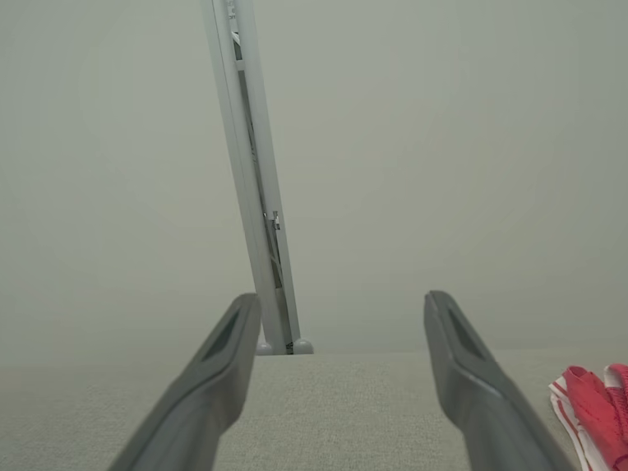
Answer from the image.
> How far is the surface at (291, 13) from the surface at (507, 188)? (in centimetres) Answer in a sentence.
The distance of the surface at (291, 13) from the surface at (507, 188) is about 43.9 cm.
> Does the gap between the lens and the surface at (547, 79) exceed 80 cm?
no
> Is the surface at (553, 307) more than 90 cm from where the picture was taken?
no
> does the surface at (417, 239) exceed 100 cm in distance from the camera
no
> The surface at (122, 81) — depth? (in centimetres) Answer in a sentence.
Along the camera's viewing axis, the surface at (122, 81) is 72.8 cm out.
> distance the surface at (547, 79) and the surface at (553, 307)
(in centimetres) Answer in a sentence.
The straight-line distance between the surface at (547, 79) and the surface at (553, 307) is 37.2 cm.
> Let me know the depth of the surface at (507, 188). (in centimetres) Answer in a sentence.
The range from the camera to the surface at (507, 188) is 64.8 cm.
